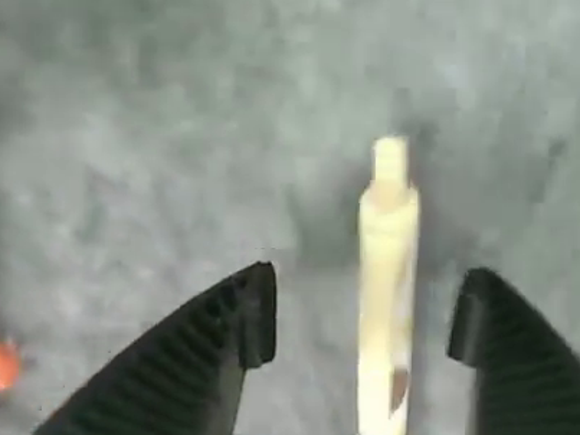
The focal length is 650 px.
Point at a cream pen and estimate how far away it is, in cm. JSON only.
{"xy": [386, 225], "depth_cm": 11.4}
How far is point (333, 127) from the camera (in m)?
0.116
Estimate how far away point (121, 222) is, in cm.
12.7
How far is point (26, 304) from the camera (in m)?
0.138
